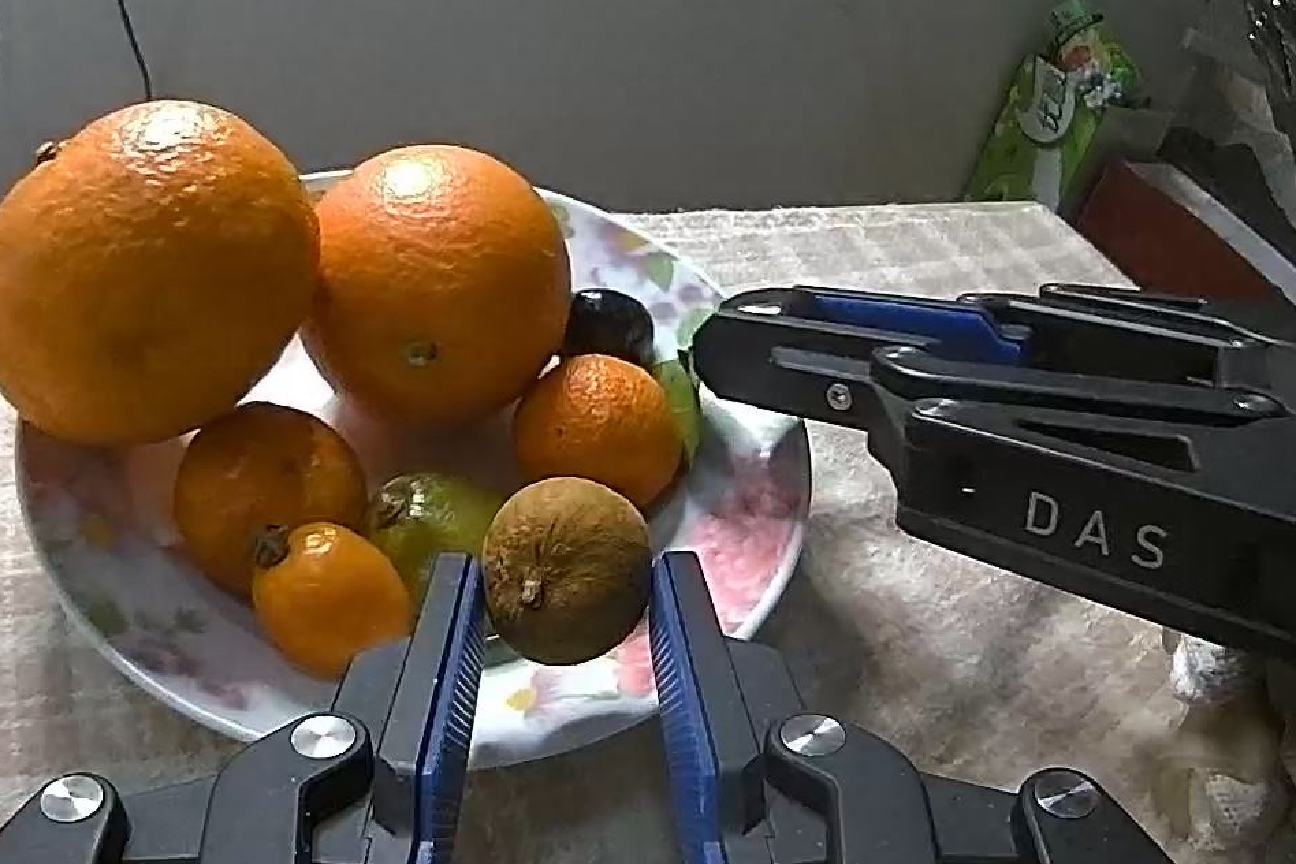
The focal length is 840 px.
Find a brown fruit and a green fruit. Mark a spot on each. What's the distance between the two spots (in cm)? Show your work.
Brown fruit: pixel (565, 547), depth ~ 11.3 cm
Green fruit: pixel (678, 386), depth ~ 18.9 cm
Gap in the image plane ~ 3.2 cm
Depth gap = 18.9 - 11.3 = 7.6 cm
Straight-line distance = sqrt(gap in the image plane**2 + depth gap**2) = sqrt(3.2**2 + 7.6**2) = 8.2 cm
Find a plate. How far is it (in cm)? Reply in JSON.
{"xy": [185, 639], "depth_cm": 13.3}
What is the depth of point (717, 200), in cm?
72.7
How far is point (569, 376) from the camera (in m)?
0.182
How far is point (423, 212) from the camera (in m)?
0.170
